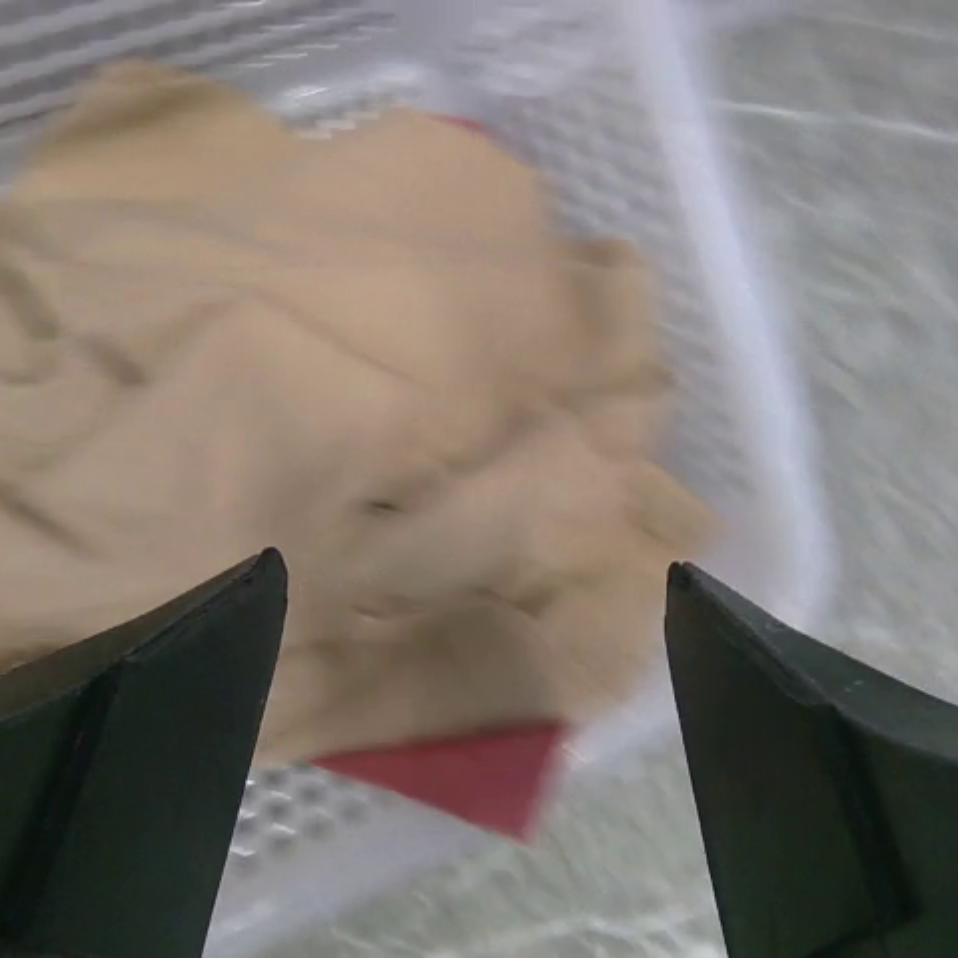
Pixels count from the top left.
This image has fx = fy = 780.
Is your hand currently to the left of the basket located at (579, 84)? (yes/no)
yes
Which direction, right or left, would a robot push the tan cloth located at (220, 338) to get it to the basket located at (579, 84)?
right
Tell me whether the tan cloth located at (220, 338) needs to go down or up in the image to reach the basket located at (579, 84).
up
Is it true that advancing the gripper 6 centimetres would make its fingertips undershoot the basket located at (579, 84)? (yes/no)
yes
